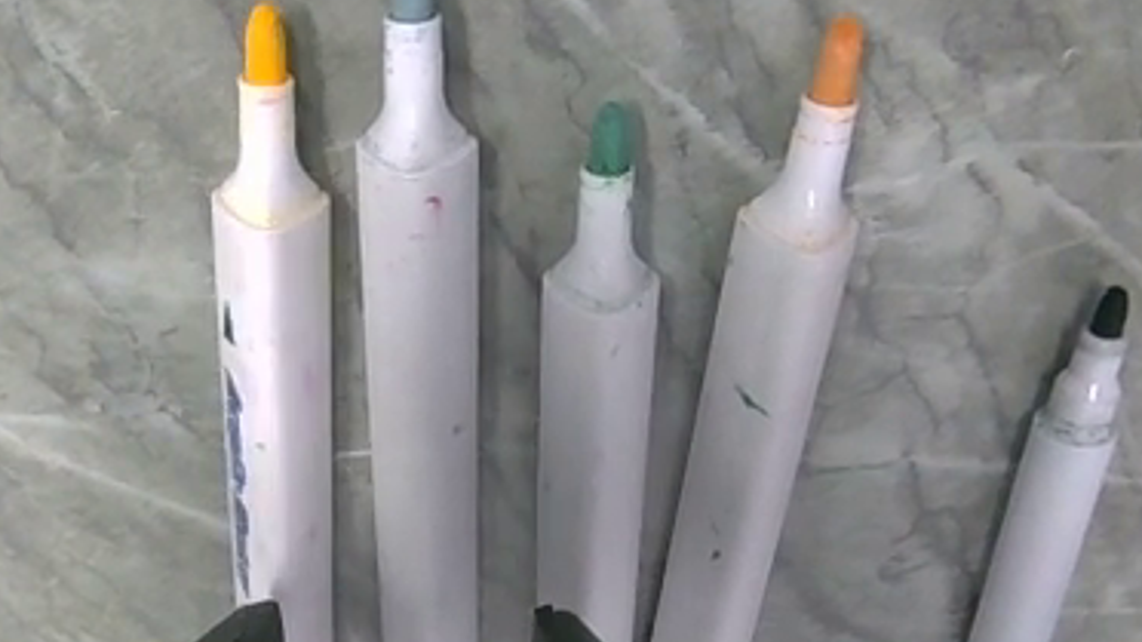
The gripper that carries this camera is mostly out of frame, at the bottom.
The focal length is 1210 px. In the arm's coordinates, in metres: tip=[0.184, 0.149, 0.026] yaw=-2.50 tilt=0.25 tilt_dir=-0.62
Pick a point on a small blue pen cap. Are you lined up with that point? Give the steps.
Small blue pen cap: pixel (409, 7)
Where the gripper would land: (410, 576)
Offset right in the picture ≈ 0.001 m
Offset up in the picture ≈ 0.072 m
Picture right, in the arm's axes = (cos(yaw), sin(yaw)) = (cos(-2.50), sin(-2.50)) = (-0.801, -0.598)
Picture up, in the arm's axes = (-sin(yaw), cos(yaw)) = (0.598, -0.801)
Move = offset right × picture right + offset up × picture up = 0.001 × (-0.801, -0.598) + 0.072 × (0.598, -0.801) = (0.042, -0.058) m
Goal = tip + move = (0.184, 0.149) + (0.042, -0.058) = (0.226, 0.091) m
Distance to move = √(0.042² + (-0.058)²) = 0.072 m
Lined up (within 0.02 m)? 0.072 ≥ 0.02, so no
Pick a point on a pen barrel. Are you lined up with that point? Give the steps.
Pen barrel: pixel (1057, 483)
Where the gripper would land: (410, 576)
Offset right in the picture ≈ 0.076 m
Offset up in the picture ≈ 0.021 m
Picture right, in the arm's axes = (cos(yaw), sin(yaw)) = (cos(-2.50), sin(-2.50)) = (-0.801, -0.598)
Picture up, in the arm's axes = (-sin(yaw), cos(yaw)) = (0.598, -0.801)
Move = offset right × picture right + offset up × picture up = 0.076 × (-0.801, -0.598) + 0.021 × (0.598, -0.801) = (-0.048, -0.062) m
Goal = tip + move = (0.184, 0.149) + (-0.048, -0.062) = (0.136, 0.087) m
Distance to move = √((-0.048)² + (-0.062)²) = 0.078 m
Lined up (within 0.02 m)? 0.078 ≥ 0.02, so no
